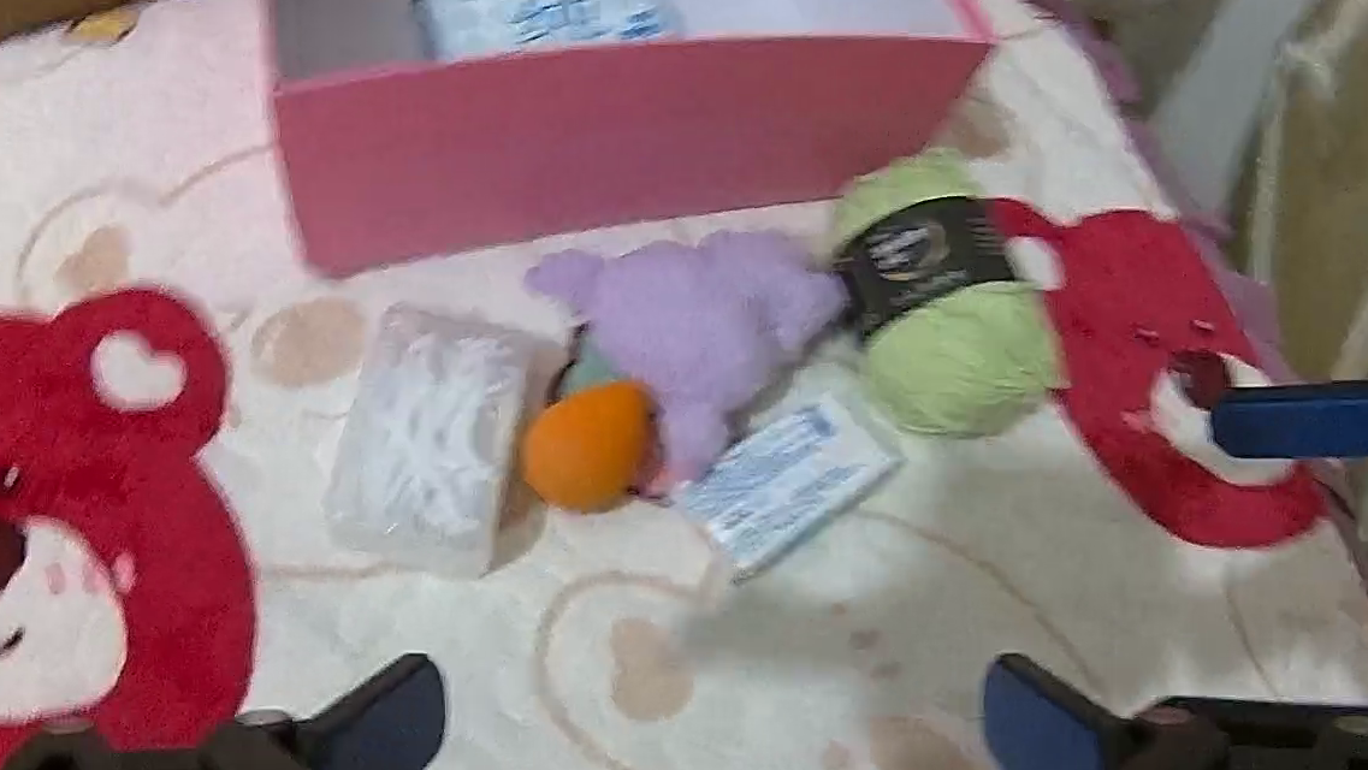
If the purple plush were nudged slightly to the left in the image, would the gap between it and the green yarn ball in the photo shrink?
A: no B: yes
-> A
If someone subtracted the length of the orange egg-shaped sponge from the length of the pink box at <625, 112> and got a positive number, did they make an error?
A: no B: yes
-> A
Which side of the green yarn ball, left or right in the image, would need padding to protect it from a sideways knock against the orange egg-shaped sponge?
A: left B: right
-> A
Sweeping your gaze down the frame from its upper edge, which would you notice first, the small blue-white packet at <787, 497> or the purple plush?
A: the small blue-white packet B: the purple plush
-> B
